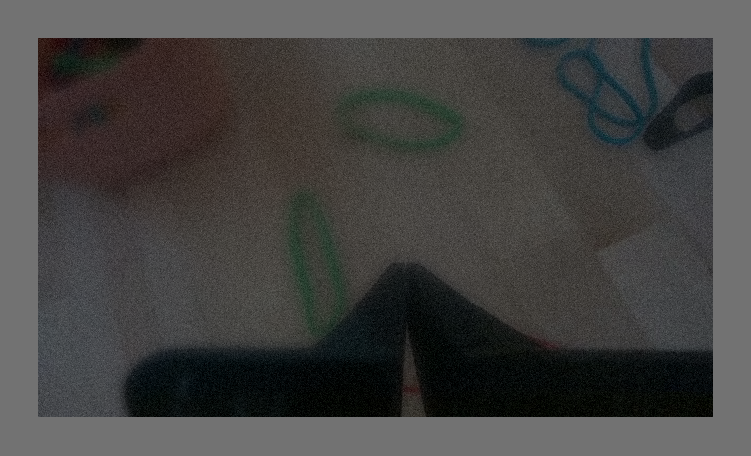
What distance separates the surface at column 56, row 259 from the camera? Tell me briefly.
Depth: 21.0 cm.
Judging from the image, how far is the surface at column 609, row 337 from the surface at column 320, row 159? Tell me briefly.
Close to 18.1 cm.
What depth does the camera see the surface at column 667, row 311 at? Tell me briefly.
Approximately 16.8 cm.
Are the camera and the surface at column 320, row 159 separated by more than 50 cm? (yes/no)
No
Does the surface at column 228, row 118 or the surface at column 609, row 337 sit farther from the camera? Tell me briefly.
I'd go with the surface at column 228, row 118.
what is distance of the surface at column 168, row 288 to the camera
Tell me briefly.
19.8 cm from the camera.
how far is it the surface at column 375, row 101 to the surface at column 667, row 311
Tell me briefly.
It's about 19.4 cm.
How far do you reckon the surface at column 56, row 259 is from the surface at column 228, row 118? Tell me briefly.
Best guess: 13.7 cm.
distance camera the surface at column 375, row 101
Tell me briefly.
Approximately 21.3 cm.
